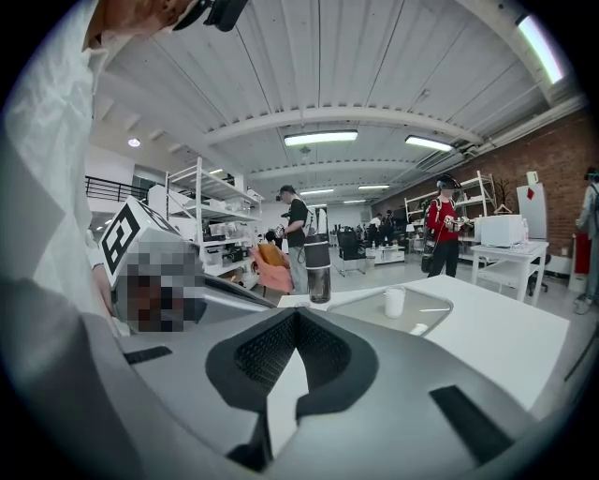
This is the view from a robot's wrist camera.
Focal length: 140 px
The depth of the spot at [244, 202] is 256.2 cm.
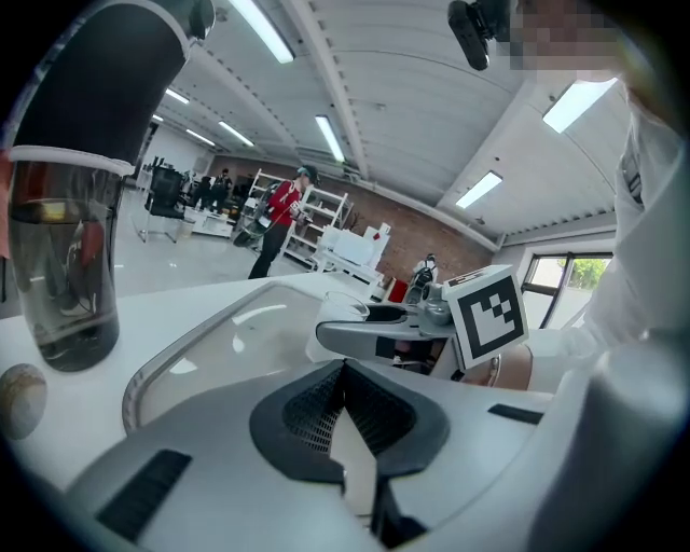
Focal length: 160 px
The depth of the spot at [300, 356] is 19.3 cm.
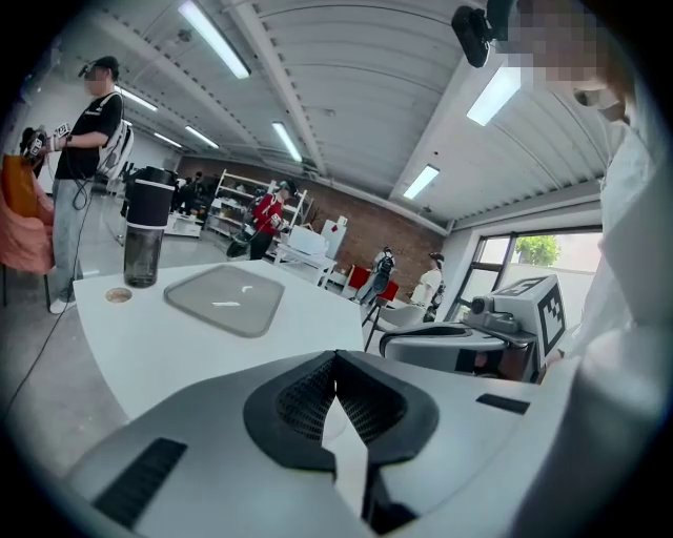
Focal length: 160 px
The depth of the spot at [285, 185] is 177.4 cm.
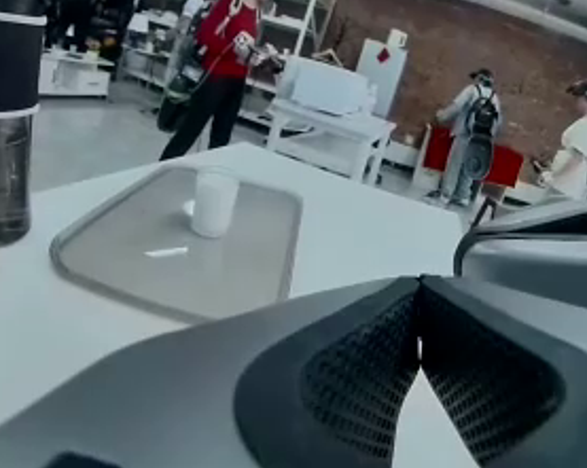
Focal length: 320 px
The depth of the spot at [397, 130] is 397.4 cm.
